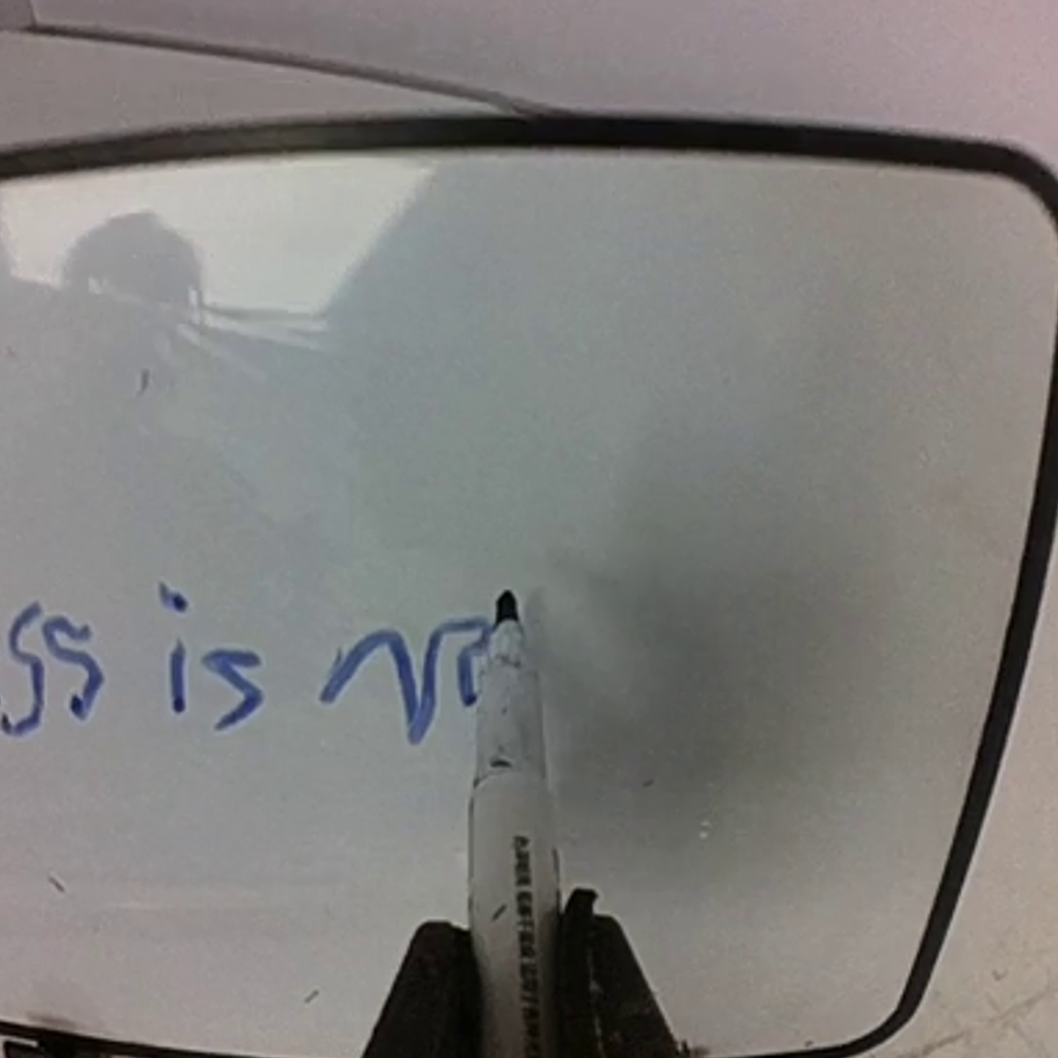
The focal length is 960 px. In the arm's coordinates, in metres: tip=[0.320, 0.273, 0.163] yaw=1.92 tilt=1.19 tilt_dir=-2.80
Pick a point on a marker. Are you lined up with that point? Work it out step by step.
Marker: at (497, 785)
Spot straight below the gripper: (532, 962)
Offset right in the image ≈ -0.004 m
Offset up in the image ≈ 0.019 m
Image right, in the arm's axes = (cos(yaw), sin(yaw)) = (cos(1.92), sin(1.92)) = (-0.342, 0.940)
Image up, in the arm's axes = (-sin(yaw), cos(yaw)) = (-0.940, -0.342)
Move = offset right × image right + offset up × image up = -0.004 × (-0.342, 0.940) + 0.019 × (-0.940, -0.342) = (-0.016, -0.010) m
Target = tip + move = (0.320, 0.273) + (-0.016, -0.010) = (0.304, 0.263) m
Distance to move = √((-0.016)² + (-0.010)²) = 0.019 m
Lined up (within 0.02 m)? 0.019 < 0.02, so yes
